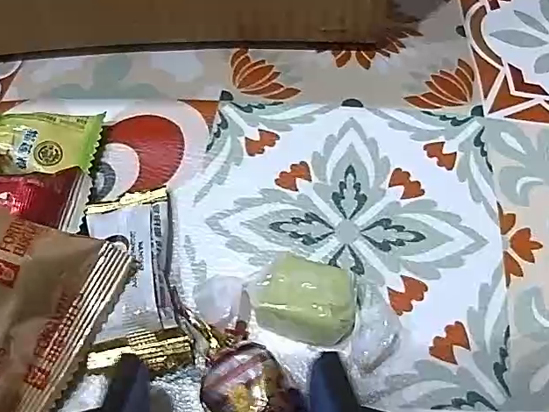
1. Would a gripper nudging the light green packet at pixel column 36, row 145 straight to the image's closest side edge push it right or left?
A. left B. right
A. left
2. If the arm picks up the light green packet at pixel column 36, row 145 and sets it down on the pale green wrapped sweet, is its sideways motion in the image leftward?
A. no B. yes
A. no
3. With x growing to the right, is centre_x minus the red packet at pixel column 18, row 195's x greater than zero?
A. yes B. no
A. yes
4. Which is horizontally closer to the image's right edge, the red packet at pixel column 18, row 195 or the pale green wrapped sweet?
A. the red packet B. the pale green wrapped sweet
B. the pale green wrapped sweet
